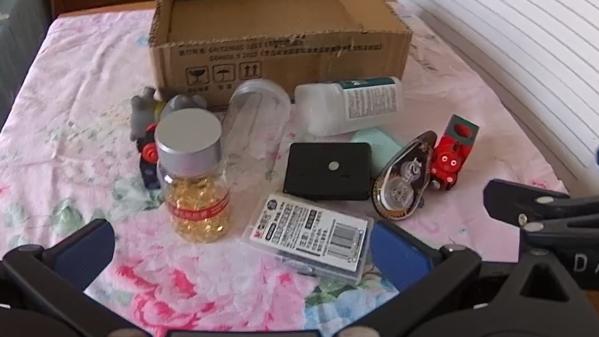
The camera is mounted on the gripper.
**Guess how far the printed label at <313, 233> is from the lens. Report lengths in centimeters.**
26.8 cm or so.

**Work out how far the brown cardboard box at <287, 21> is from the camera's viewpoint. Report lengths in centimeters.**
49.8 cm, roughly.

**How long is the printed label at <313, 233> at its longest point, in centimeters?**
It's about 7.7 cm long.

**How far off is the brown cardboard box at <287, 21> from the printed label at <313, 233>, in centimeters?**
I'd say 31.3 cm.

